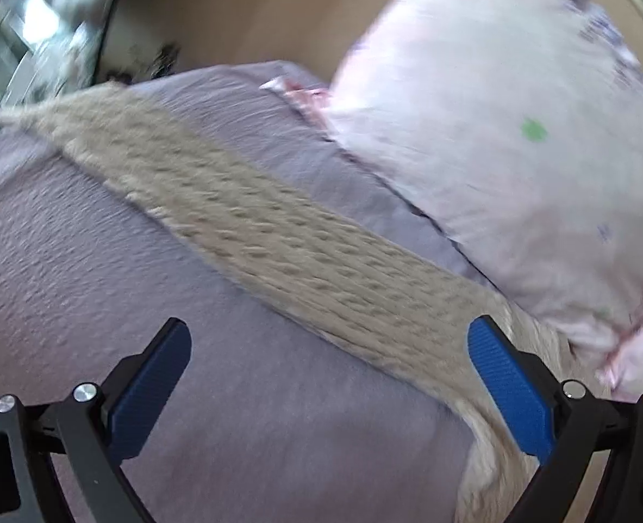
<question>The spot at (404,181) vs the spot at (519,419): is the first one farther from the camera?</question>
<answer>Yes</answer>
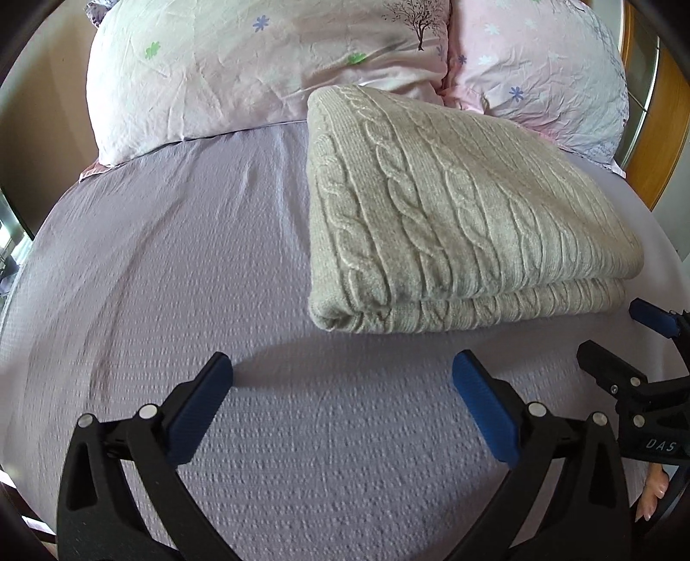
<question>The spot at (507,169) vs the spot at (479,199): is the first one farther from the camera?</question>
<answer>Yes</answer>
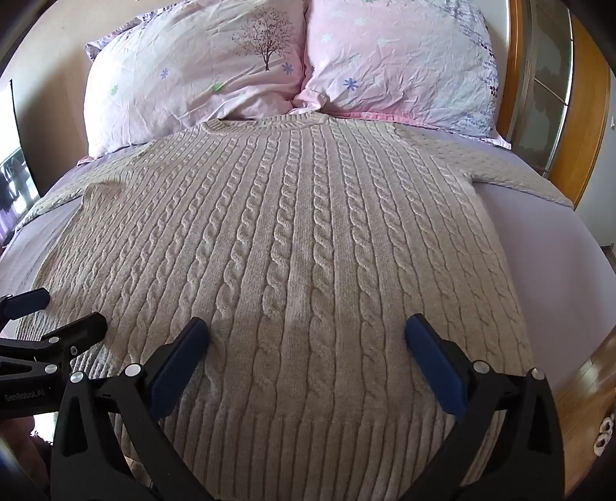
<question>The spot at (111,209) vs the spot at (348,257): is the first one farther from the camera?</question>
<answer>Yes</answer>
